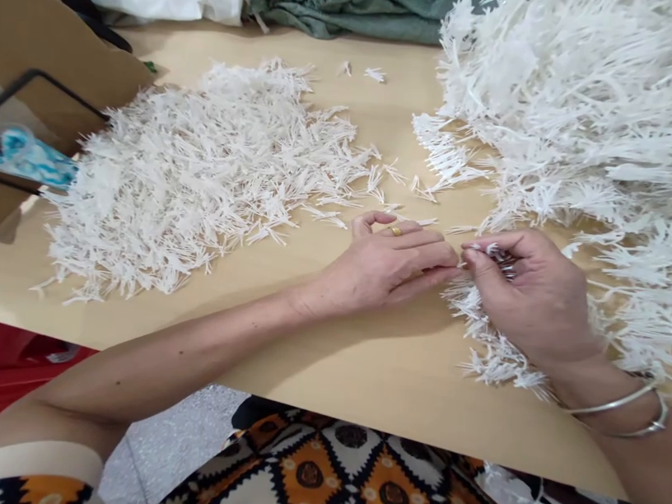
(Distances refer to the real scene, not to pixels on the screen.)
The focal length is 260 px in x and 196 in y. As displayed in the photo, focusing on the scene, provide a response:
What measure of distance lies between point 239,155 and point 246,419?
478 millimetres

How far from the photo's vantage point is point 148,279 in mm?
273

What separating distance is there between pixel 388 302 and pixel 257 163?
0.241 m

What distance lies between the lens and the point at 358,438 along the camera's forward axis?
0.259 meters

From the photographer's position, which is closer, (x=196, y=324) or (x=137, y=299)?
(x=196, y=324)

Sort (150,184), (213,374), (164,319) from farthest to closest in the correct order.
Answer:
(150,184), (164,319), (213,374)

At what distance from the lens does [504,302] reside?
0.618 feet

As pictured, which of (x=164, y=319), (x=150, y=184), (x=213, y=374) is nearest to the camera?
(x=213, y=374)

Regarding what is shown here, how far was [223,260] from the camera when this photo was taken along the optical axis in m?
0.280

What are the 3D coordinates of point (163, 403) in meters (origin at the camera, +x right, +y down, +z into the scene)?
(-0.139, 0.161, 0.194)

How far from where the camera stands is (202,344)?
197 mm

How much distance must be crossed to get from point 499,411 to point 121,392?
0.312m

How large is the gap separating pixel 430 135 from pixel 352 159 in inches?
3.70

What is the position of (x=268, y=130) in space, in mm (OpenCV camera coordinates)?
(-77, -182, 308)

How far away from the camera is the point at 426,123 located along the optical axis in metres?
0.307

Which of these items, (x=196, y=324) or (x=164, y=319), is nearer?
(x=196, y=324)

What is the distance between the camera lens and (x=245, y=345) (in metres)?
0.198

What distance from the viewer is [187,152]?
30.2 centimetres

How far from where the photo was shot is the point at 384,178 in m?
0.300

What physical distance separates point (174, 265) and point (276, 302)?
143 mm

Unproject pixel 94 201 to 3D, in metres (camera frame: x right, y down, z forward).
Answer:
(-0.271, -0.073, 0.291)

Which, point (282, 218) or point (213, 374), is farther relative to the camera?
point (282, 218)

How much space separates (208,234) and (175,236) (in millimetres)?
37
